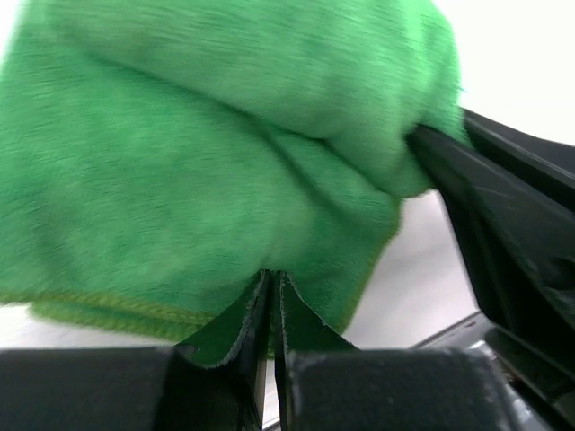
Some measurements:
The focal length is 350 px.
**In this picture, how far from the camera is the surface at [500, 127]? Measure in m.**
0.114

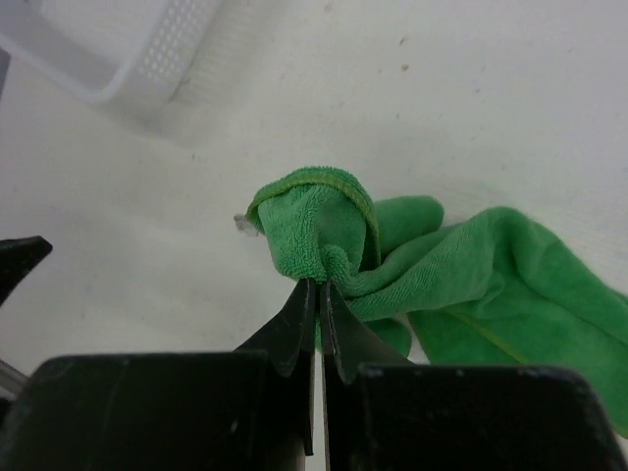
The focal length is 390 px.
**In this picture, how far from the camera is the surface at [559, 195]? Measure in m.**
0.322

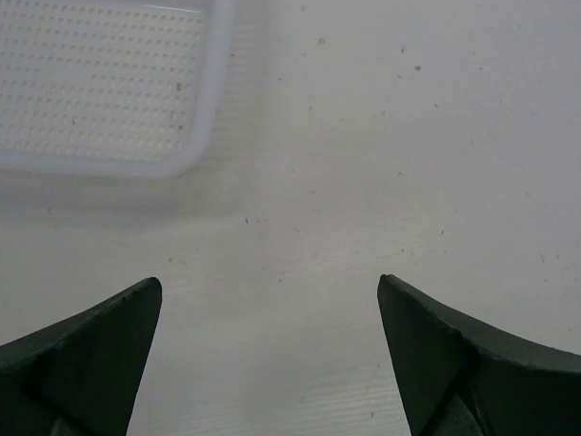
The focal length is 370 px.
**In this picture, how far from the camera is the surface at [498, 92]? Measure in m.**
0.399

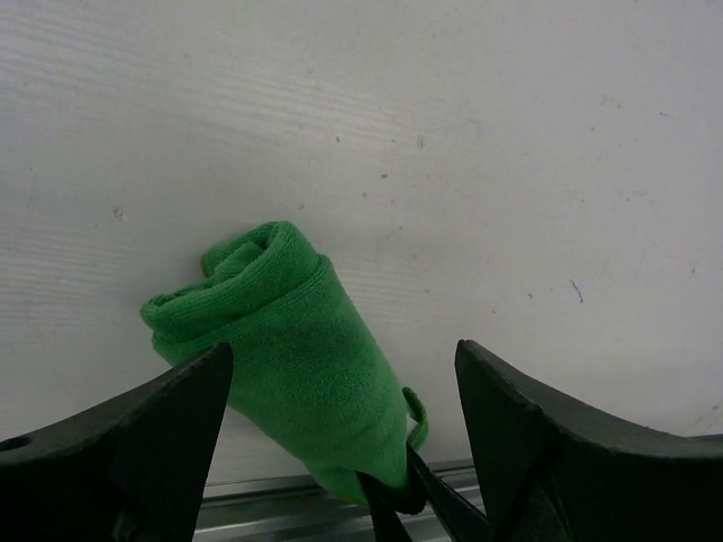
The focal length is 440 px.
**In this picture, how far from the camera is the surface at [409, 71]? Measure in m.**
0.239

